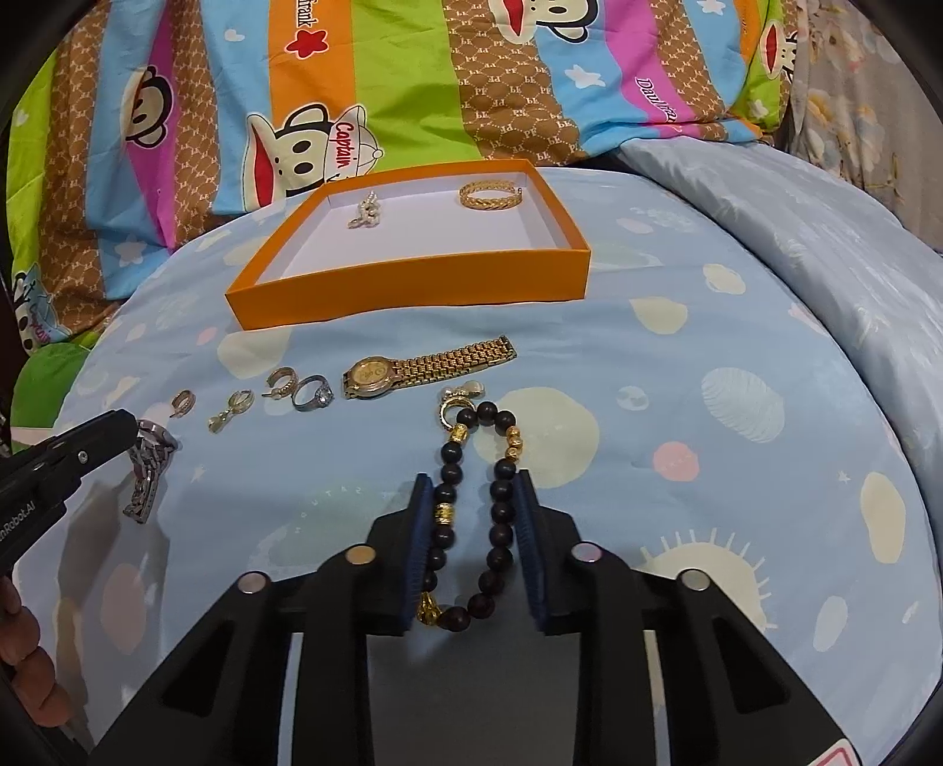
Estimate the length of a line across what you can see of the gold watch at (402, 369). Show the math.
Real size ≈ 8.0 cm
Edge pixels: (342, 384), (510, 343)
Apparent size = √((510 - 342)² + (384 - 343)²) = 173 px
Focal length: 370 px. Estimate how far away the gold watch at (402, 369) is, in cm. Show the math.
Distance from the camera = focal length × real size / apparent size = 370 × 8.0 / 173 = 17.1 cm
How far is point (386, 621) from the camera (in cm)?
6.2
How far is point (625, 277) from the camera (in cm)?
20.5
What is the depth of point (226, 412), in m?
0.16
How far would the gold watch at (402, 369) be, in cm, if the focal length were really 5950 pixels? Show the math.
Distance from the camera = focal length × real size / apparent size = 5950 × 8.0 / 173 = 275.1 cm
